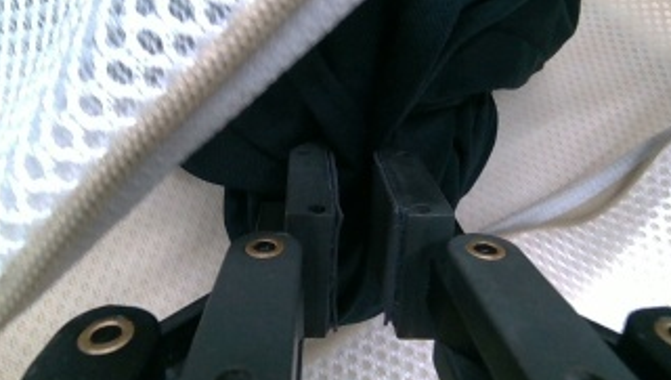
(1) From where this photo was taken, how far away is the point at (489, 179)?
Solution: around 6.6 in
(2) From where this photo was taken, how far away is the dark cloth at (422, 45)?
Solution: around 3.4 in
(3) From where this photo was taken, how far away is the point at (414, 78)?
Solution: around 3.5 in
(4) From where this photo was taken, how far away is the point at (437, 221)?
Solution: around 2.9 in
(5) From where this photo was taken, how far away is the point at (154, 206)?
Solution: around 5.9 in
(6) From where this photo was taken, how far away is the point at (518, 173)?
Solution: around 6.7 in
